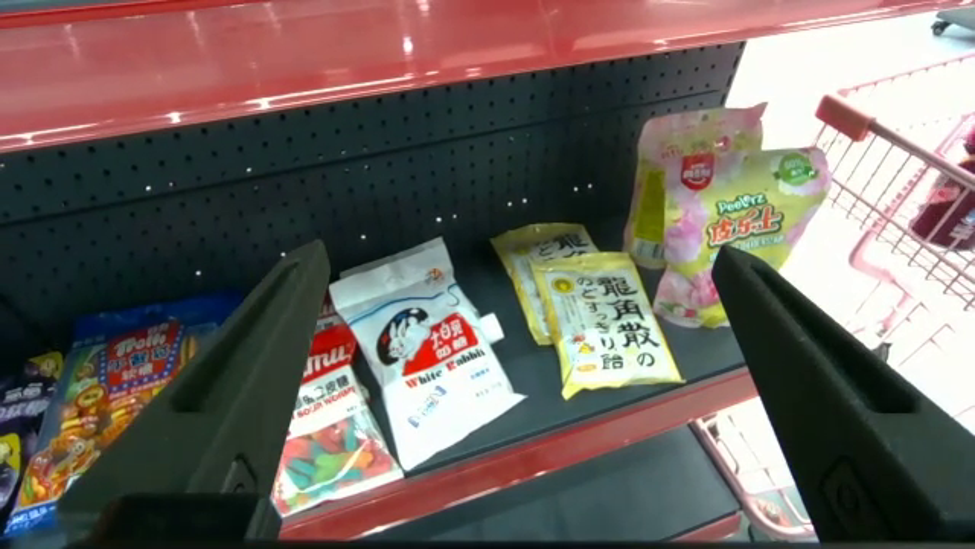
How wide is the yellow bag at pixel (607, 336), for grasping purposes (centimetres)? -> 12.0
please estimate depth for the cart at pixel (895, 154)
Report lengths in centimetres. -> 50.6
What's the distance from my viewpoint to the yellow bag at pixel (607, 336) (centimetres)? -> 54.0
